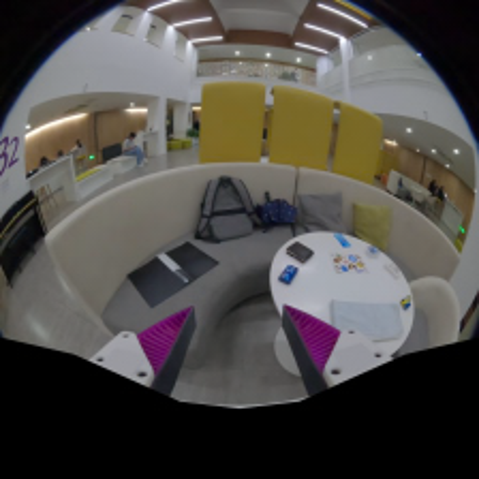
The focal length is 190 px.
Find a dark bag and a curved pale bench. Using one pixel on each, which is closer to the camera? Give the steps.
Dark bag: pixel (223, 210), depth ≈ 134.9 cm
Curved pale bench: pixel (129, 225), depth ≈ 93.7 cm
Comparison: 93.7 < 134.9
Answer: curved pale bench
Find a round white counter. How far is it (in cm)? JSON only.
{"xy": [321, 285], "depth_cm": 71.9}
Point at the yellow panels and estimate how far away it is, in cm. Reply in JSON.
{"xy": [294, 129], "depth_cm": 137.1}
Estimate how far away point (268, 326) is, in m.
1.261
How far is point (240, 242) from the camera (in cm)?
133.6
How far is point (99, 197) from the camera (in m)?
0.740
